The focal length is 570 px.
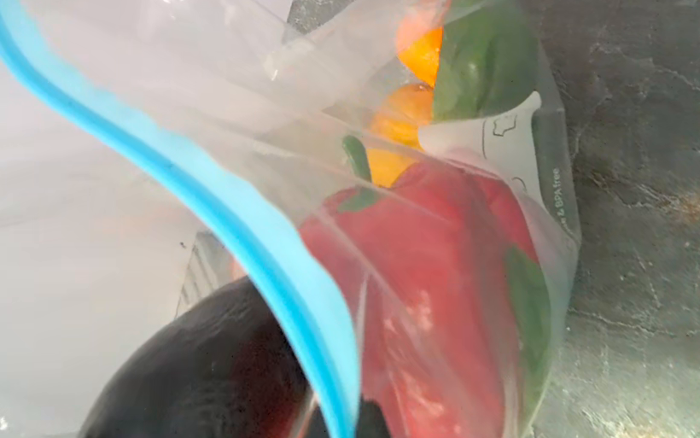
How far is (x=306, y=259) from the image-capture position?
96 mm

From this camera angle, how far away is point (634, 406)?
0.919 ft

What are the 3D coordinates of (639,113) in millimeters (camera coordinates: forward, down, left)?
(269, -48, -136)

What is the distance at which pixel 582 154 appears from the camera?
0.29 meters

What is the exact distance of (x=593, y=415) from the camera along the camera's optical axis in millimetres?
298

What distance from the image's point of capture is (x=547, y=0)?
30.7 centimetres

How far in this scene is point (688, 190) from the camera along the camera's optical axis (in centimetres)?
25.4

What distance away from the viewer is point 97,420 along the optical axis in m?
0.10

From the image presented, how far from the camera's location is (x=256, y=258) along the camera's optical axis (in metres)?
0.09

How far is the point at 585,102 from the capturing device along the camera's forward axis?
29.2 centimetres
